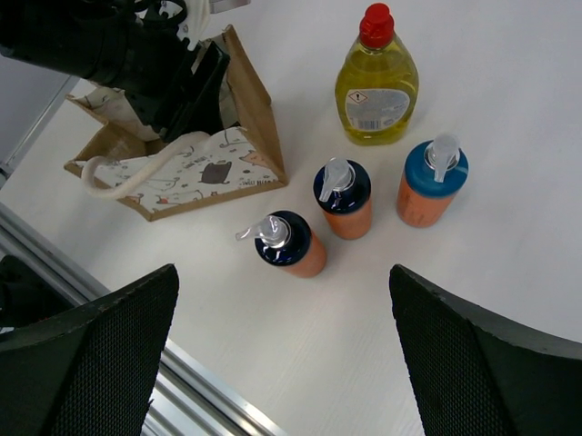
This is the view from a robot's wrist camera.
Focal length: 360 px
| the metal rail @ (210, 391) camera distance | 453 mm |
| camera range to the canvas bag @ (183, 173) | 433 mm |
| pixel (434, 105) depth from viewpoint | 479 mm |
| camera range gap pixel (339, 52) over the red cap @ (376, 27) | 232 mm |
| depth separation pixel (445, 148) to pixel (336, 250) | 181 mm |
| pixel (282, 305) minus pixel (143, 339) depth | 347 mm |
| pixel (104, 289) depth | 523 mm |
